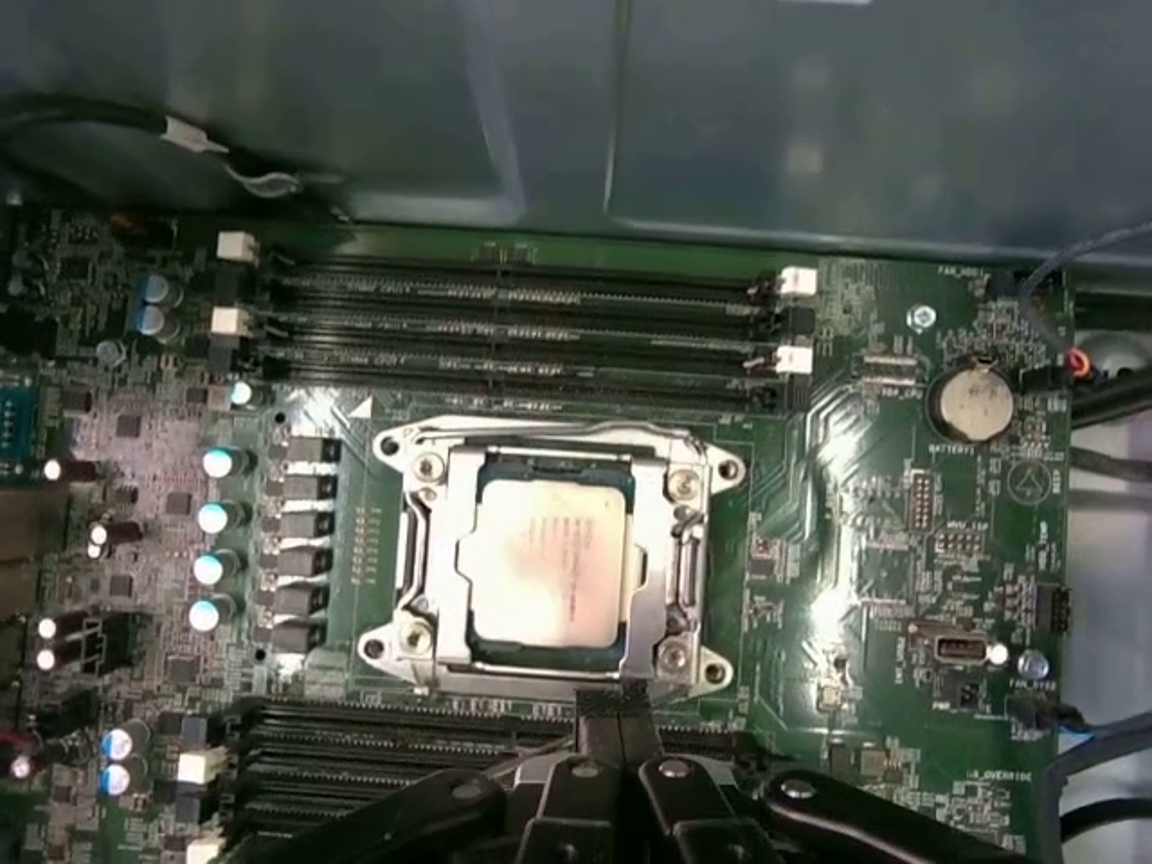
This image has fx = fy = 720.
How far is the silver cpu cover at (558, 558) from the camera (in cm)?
19.2
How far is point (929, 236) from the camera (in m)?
0.19
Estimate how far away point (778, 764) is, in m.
0.19
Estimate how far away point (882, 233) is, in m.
0.19
